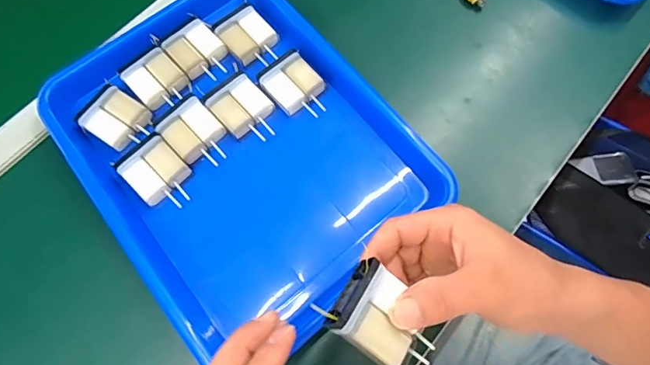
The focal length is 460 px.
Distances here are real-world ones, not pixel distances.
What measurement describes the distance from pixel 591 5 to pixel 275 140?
14.63 inches

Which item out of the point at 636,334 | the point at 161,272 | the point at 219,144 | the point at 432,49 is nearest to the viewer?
the point at 636,334

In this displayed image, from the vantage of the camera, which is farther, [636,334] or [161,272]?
[161,272]

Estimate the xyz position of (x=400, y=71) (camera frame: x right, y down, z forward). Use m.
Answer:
(0.080, -0.119, 0.470)

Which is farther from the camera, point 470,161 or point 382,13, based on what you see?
point 382,13

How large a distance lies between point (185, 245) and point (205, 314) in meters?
0.06

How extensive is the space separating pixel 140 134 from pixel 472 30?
0.35 m

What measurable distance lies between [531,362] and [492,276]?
0.29m

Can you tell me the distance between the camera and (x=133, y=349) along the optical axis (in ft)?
1.34

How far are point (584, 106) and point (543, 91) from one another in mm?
40

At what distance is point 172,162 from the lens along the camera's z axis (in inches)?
16.11

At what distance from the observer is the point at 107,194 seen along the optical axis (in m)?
0.40

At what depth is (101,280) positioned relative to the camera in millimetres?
417

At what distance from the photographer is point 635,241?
675 mm

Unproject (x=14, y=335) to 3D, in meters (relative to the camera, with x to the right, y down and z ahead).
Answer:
(-0.260, 0.126, 0.409)

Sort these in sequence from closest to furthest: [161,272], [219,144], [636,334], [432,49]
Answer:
1. [636,334]
2. [161,272]
3. [219,144]
4. [432,49]

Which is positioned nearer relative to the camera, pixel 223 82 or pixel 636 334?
pixel 636 334

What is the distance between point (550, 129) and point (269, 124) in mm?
269

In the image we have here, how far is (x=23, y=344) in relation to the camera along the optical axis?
1.333ft

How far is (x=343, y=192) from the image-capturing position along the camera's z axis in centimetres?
41.9

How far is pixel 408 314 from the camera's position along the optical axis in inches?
10.59

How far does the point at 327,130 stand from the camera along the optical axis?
1.399 ft

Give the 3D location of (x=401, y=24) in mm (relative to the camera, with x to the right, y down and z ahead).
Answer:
(83, -172, 478)
